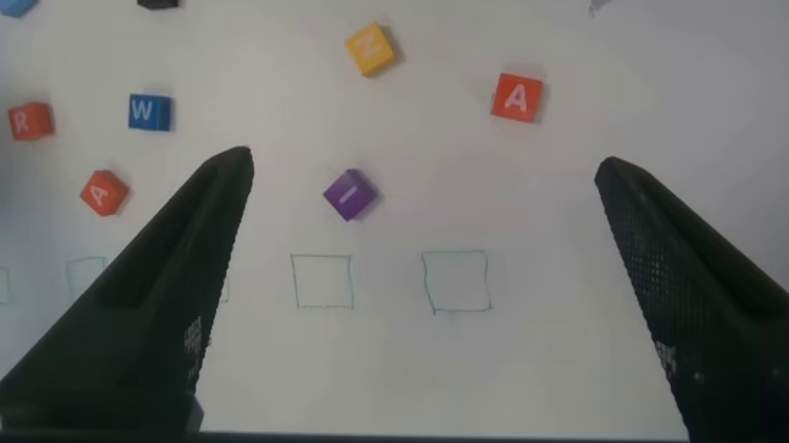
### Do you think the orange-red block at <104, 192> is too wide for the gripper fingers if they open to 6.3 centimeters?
no

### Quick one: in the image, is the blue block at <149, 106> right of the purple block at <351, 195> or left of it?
left

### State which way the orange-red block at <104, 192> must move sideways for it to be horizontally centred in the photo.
right

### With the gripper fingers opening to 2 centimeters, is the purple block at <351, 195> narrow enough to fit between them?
no

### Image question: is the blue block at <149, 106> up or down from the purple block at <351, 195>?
up

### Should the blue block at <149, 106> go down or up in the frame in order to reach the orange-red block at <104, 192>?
down

